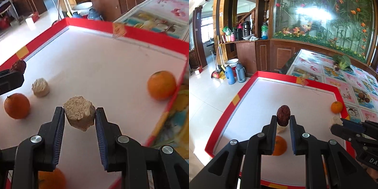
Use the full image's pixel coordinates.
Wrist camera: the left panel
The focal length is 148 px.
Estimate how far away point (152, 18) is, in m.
0.271
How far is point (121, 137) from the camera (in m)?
0.076
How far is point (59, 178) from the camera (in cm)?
9.0
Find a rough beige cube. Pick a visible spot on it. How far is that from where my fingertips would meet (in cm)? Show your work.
Where the fingertips would meet: pixel (80, 113), depth ≈ 12.9 cm
Rough beige cube: pixel (79, 113), depth ≈ 11.1 cm
Ahead = object depth − fingertip depth = 11.1 − 12.9 = -1.8 cm
Right of the fingertips ≈ -0.1 cm
Down from the fingertips ≈ -0.6 cm
Distance = √(ahead² + right² + down²) = √((-1.8)² + (-0.1)² + (-0.6)²) = 1.9 cm
